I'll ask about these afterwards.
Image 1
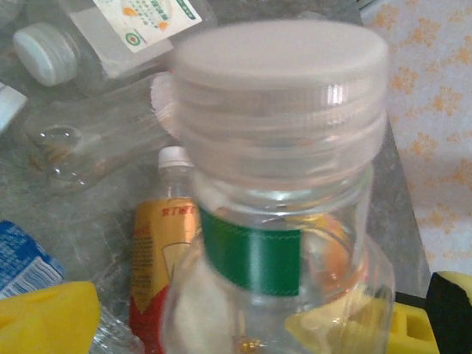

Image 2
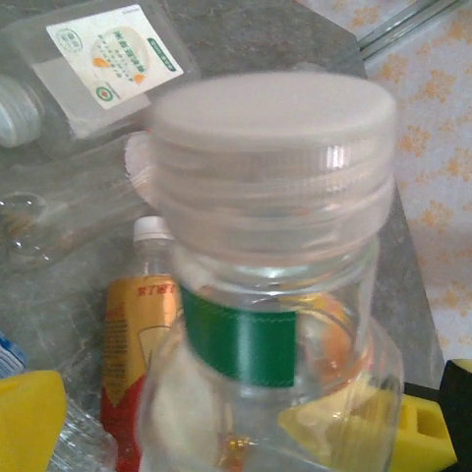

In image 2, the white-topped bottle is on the left.
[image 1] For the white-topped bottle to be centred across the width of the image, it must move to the right.
